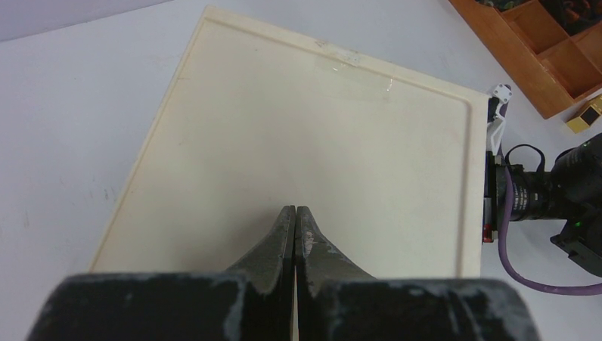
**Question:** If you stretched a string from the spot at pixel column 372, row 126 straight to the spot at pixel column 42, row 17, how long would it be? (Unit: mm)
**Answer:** roughly 448 millimeters

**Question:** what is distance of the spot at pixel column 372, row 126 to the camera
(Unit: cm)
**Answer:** roughly 16.8 centimeters

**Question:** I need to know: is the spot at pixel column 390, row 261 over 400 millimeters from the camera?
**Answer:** no

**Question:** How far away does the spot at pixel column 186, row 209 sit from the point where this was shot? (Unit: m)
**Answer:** roughly 0.144 meters

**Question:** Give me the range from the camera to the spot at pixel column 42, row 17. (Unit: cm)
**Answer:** roughly 39.4 centimeters

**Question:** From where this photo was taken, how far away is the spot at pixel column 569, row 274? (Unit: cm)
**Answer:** roughly 42.6 centimeters

